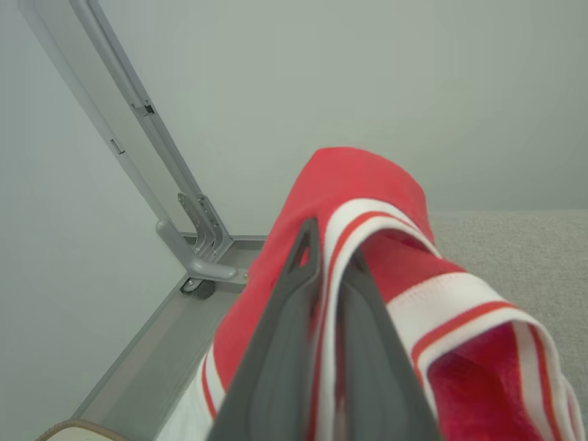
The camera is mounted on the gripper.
Compare the depth of point (575, 167) and point (253, 136). Which is farther? Tell me briefly. Answer: Between point (575, 167) and point (253, 136), the greater distance from the camera belongs to point (253, 136).
What is the distance between point (29, 50) and point (280, 177), measured point to point in cm? Tell me briefly. Answer: The vector from point (29, 50) to point (280, 177) has a length of 50.6 centimetres.
which one is more distant point (29, 50) or point (60, 329)
Tell me briefly. Answer: Between point (60, 329) and point (29, 50), the one that lies farther from the camera is point (60, 329).
Point (280, 177) closer than 100 centimetres to the lens? Answer: yes
Which of point (110, 334) and point (533, 54) is the camera farther from? Tell me briefly. Answer: Of point (110, 334) and point (533, 54), the one sitting further away is point (110, 334).
In the actual world, point (110, 334) is how far from point (60, 329) in cm? Tell me briefly. Answer: Point (110, 334) and point (60, 329) sit about 11.1 centimetres from each other.
